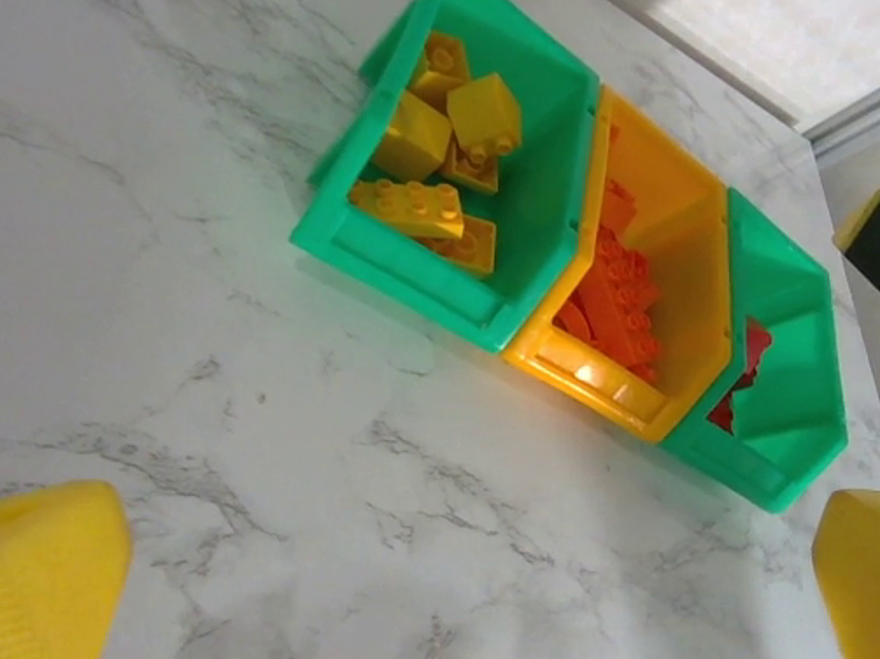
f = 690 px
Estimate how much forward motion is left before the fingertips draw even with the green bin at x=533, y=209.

about 28.3 cm

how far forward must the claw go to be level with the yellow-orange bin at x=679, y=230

about 37.0 cm

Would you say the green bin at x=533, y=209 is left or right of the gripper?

right

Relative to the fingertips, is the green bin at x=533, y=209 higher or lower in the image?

higher

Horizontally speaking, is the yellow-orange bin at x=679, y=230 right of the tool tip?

yep

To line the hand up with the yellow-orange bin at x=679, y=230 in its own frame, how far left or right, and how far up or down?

right by 14.0 cm; down by 11.3 cm

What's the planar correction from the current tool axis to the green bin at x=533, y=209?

right by 3.2 cm; down by 6.5 cm

